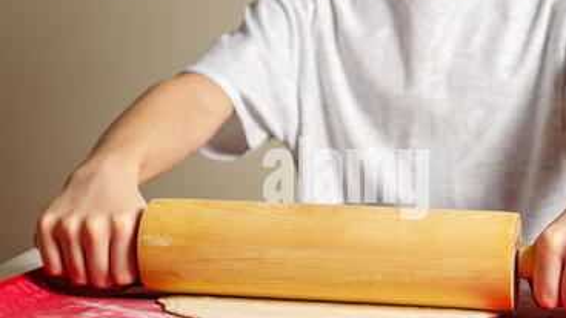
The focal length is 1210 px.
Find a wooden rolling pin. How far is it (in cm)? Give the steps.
Pixel: (334, 252)
Opposite edges: (137, 243), (531, 261)
Span in pixels = √((531 − 137)² + (261 − 243)²) = 394 px
Actual span ≈ 26.1 cm
Depth = focal length × actual span / span in pixels = 1210 × 26.1 / 394 = 80.2 cm
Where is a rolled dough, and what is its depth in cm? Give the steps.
Pixel: (325, 317)
Opposite edges: (159, 301), (494, 317)
Span in pixels = √((494 − 159)² + (317 − 301)²) = 335 px
Actual span ≈ 21.9 cm
Depth = focal length × actual span / span in pixels = 1210 × 21.9 / 335 = 79.1 cm
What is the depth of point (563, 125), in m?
1.181
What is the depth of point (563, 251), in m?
0.744
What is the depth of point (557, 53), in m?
1.136
